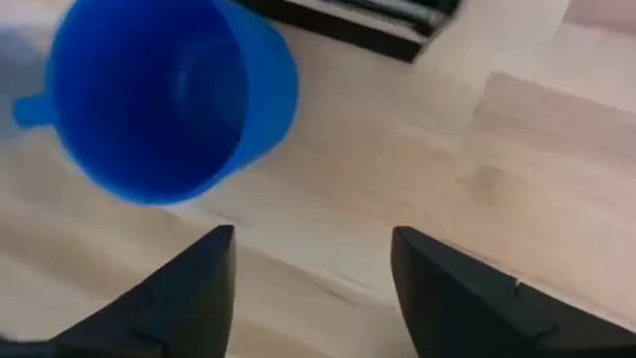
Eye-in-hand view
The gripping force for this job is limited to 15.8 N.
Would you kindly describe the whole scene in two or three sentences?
The view looks onto a pale wood-grain surface, with a blue mug at the upper left whose open end faces the camera. Part of a black and white object shows at the top edge. Two dark gripper fingers reach in from the bottom left and bottom right, and the image is somewhat blurry.
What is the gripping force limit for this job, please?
15.8 N
20 in: is the surface at (281, 79) farther than that from the camera?
No
Depth to the surface at (452, 265), please. Answer in a sentence.
The camera is separated from the surface at (452, 265) by 3.4 in.
How far apart, point to point, are the surface at (157, 149) and the surface at (299, 114)? Answer in a sentence.
The distance separating the surface at (157, 149) and the surface at (299, 114) is roughly 3.0 in.
At what distance from the camera does the blue mug near (167, 85) appear? Answer in a sentence.
The photo places the blue mug near (167, 85) at a depth of 9.4 in.
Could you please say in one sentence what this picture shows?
A blue mug lies on a light wooden surface, with two dark gripper fingers at the bottom of the view and part of a black and white object at the top.
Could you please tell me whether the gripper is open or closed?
The gripper is open.
